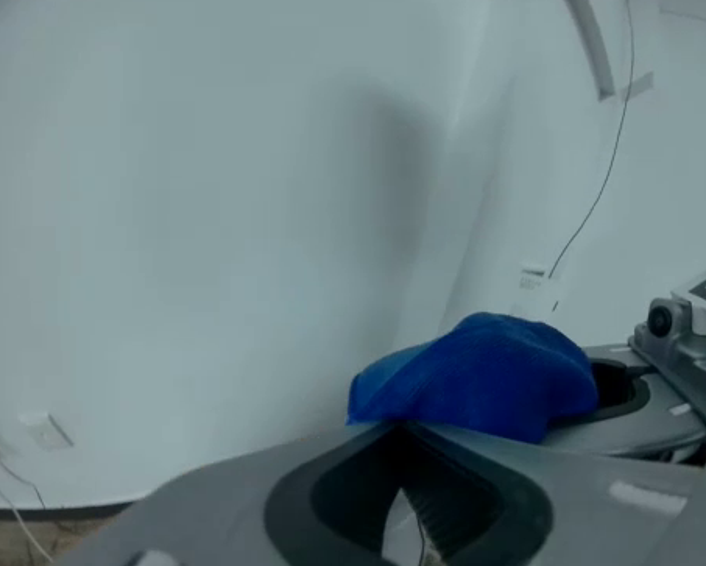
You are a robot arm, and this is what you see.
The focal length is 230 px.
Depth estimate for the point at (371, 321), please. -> 56.6 cm, roughly.
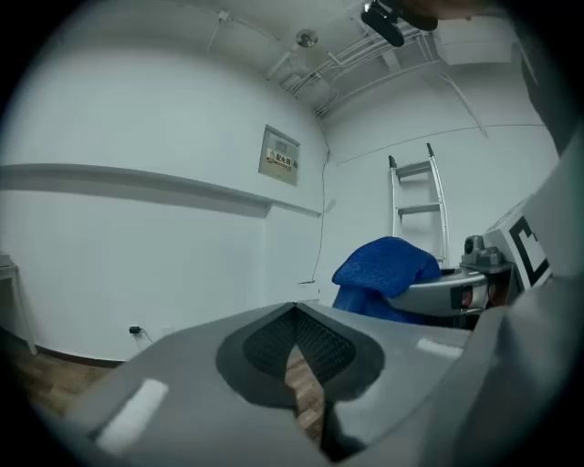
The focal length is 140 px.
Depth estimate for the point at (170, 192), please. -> 81.5 cm, roughly.
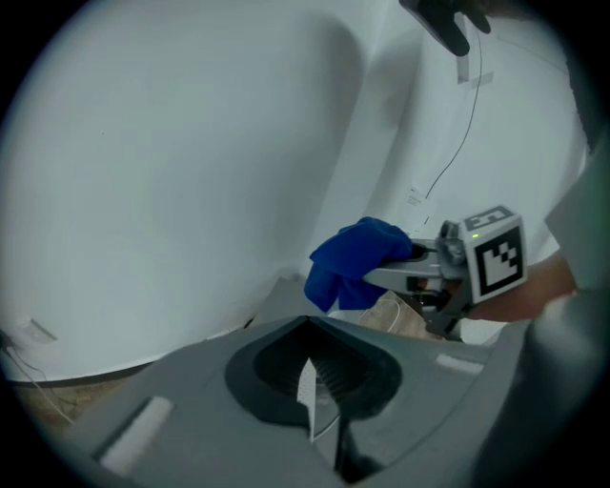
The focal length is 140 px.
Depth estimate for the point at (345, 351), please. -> 6.6 cm, roughly.
